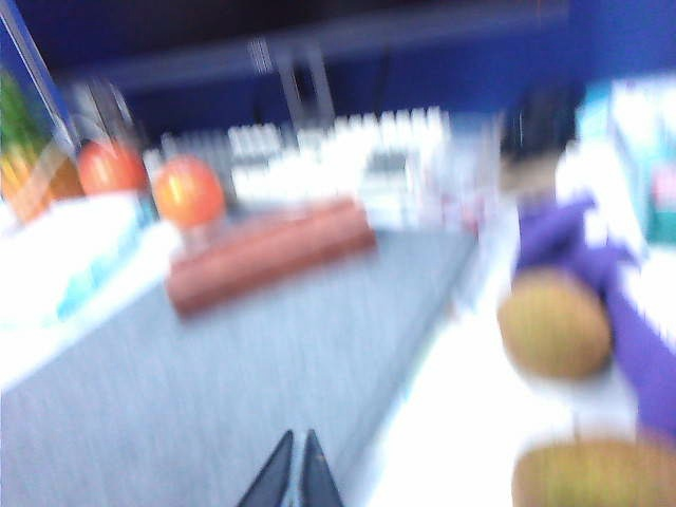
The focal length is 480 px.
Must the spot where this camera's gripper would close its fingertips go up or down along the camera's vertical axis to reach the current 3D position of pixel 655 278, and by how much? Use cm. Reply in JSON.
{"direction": "up", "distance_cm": 2.3}

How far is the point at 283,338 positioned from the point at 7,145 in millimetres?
545

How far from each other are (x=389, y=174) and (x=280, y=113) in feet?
0.94

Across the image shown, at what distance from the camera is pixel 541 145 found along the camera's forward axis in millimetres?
473

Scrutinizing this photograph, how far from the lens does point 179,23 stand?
0.54 m

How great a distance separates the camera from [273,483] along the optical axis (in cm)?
7.8

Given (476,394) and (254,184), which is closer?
(476,394)

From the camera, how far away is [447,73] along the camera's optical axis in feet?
1.98

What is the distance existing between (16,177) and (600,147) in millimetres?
680

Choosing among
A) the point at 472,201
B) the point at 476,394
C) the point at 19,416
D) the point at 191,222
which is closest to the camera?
the point at 476,394

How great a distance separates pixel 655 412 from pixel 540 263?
13.7 cm

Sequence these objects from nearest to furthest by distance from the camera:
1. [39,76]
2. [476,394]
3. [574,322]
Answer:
[574,322] < [476,394] < [39,76]

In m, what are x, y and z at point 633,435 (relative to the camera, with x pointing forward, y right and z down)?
(0.191, 0.114, 0.073)

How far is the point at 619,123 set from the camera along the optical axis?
33.8 cm

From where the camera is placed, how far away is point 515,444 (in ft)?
0.82

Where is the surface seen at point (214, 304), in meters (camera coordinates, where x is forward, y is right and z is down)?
(0.361, -0.097, 0.040)

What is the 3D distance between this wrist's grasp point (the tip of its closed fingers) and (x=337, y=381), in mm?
177

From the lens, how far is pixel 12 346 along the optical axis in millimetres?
425

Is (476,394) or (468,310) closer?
(476,394)

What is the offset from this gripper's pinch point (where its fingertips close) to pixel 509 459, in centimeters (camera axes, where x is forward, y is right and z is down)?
(14.7, 9.2, 6.7)

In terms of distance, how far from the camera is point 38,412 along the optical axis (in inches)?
12.34

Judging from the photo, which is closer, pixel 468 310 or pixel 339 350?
pixel 339 350

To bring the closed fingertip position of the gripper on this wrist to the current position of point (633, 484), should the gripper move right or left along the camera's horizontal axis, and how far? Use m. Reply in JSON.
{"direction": "right", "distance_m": 0.113}

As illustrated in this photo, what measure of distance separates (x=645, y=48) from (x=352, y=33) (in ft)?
1.06

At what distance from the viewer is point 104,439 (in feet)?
0.91

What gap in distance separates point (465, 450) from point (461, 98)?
480mm

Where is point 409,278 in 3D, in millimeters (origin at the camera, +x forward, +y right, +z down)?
(334, 45, 18)
